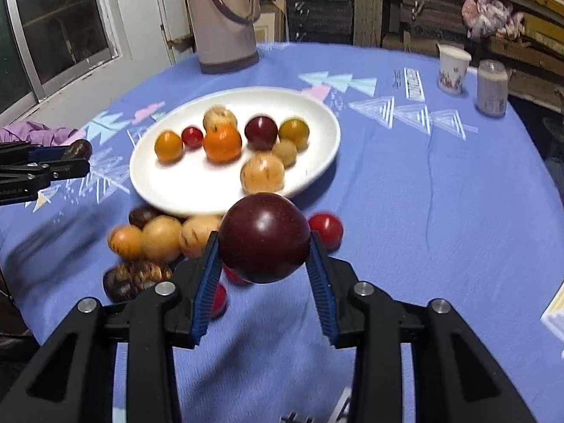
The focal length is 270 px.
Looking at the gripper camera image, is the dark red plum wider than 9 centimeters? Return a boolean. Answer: false
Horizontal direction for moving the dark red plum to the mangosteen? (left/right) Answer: left
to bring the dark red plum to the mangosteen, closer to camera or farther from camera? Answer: farther
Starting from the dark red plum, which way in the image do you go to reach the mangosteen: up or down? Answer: up
